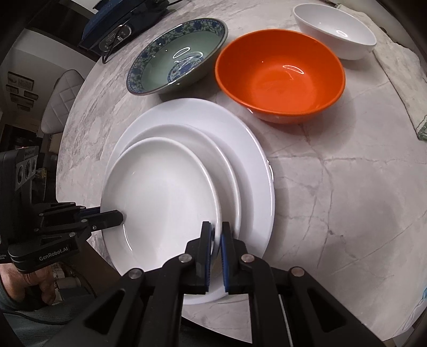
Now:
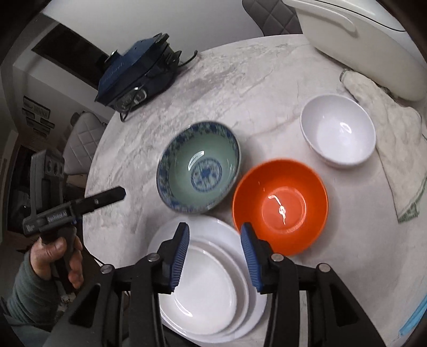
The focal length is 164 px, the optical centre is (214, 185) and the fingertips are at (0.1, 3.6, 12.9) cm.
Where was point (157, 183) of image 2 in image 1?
[127, 80]
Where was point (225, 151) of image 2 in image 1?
[209, 44]
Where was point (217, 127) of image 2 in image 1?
[203, 22]
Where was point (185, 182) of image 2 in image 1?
[161, 79]
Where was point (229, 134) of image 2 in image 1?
[215, 23]
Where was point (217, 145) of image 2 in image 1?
[200, 42]
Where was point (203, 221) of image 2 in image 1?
[178, 105]
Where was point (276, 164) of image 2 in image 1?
[269, 34]
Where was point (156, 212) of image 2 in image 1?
[124, 124]
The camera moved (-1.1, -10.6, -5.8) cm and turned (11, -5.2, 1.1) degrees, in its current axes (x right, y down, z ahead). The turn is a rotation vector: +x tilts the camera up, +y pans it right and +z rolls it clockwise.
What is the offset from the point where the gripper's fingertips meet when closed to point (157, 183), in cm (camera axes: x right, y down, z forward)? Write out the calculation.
In image 1: (127, 80)
Lens distortion: too large to triangulate
Depth ~ 26.3 cm
Right of the camera ~ -9.5 cm
Down from the camera ~ -0.3 cm
Offset = (right, down, depth) - fingertips = (-9.5, -0.3, 26.3) - (0.1, 3.6, 12.9) = (-9.6, -3.9, 13.4) cm
Is that point where the fingertips would close? no
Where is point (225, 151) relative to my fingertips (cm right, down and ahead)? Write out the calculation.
In image 1: (209, 44)
Lens distortion: too large to triangulate
Depth ~ 25.6 cm
Right of the camera = (x - centre x) * depth / focal length = (225 - 214) * 25.6 / 164 = 1.7 cm
Down from the camera = (y - centre y) * depth / focal length = (151 - 185) * 25.6 / 164 = -5.3 cm
Offset = (right, down, depth) - fingertips = (1.7, -5.3, 25.6) - (0.1, 3.6, 12.9) = (1.6, -8.9, 12.7) cm
Is that point where the fingertips would close? no
